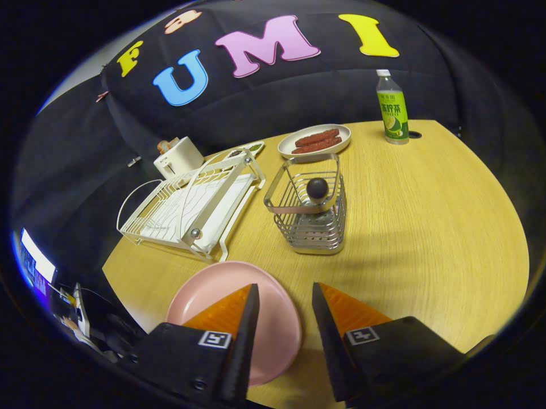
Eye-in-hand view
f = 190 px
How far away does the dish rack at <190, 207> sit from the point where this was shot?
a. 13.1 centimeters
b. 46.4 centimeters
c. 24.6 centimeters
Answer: b.
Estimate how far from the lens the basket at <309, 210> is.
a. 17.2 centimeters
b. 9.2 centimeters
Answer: a.
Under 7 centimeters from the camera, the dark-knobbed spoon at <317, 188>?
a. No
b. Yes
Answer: a.
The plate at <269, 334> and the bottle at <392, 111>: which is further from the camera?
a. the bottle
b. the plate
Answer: a.
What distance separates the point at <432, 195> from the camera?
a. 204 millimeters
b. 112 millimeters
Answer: a.
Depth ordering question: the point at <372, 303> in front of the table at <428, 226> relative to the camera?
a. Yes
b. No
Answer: a.
